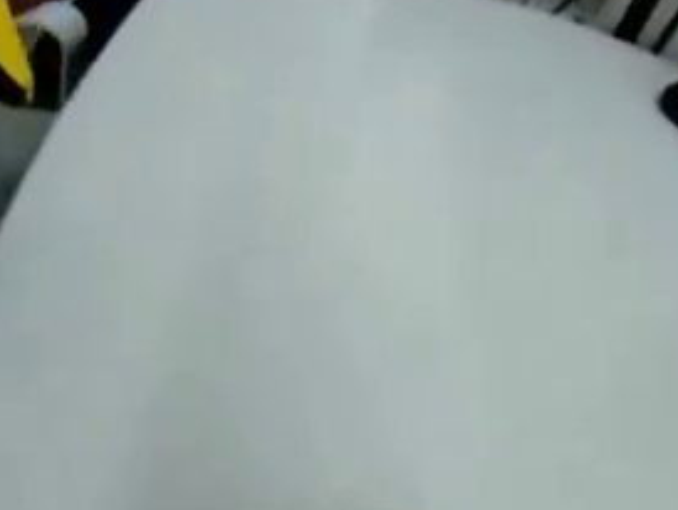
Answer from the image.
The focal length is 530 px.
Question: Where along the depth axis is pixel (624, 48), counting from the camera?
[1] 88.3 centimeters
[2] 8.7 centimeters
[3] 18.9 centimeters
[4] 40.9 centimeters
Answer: 4

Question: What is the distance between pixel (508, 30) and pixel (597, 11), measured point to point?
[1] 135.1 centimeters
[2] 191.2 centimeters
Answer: 2

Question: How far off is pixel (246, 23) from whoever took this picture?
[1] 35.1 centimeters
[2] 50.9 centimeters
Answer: 1

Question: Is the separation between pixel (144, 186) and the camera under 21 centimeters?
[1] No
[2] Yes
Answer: 1

